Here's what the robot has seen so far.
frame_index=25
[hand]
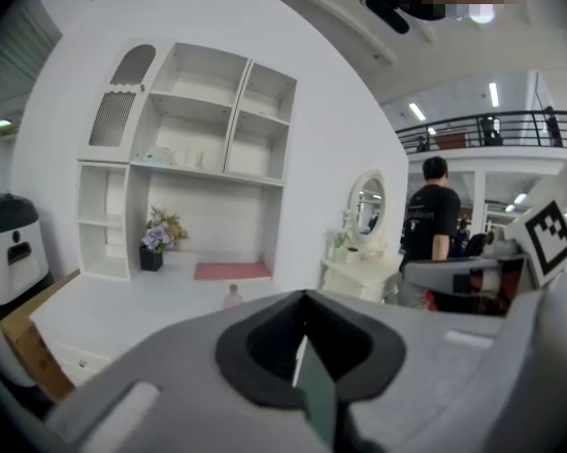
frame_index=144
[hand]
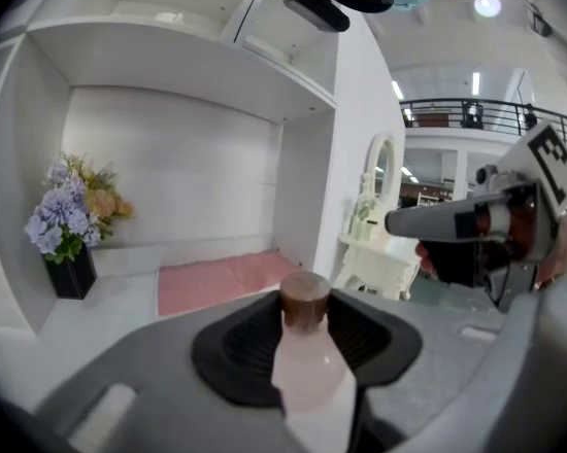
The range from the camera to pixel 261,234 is 58.6 cm.
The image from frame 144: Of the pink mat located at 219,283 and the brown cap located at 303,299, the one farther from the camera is the pink mat.
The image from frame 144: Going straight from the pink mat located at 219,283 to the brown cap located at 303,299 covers 35.0 cm.
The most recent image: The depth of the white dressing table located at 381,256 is 76.9 cm.
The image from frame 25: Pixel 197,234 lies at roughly 84.4 cm from the camera.
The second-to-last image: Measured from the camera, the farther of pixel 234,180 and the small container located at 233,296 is pixel 234,180.
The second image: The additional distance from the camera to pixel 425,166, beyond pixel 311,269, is 331.5 cm.
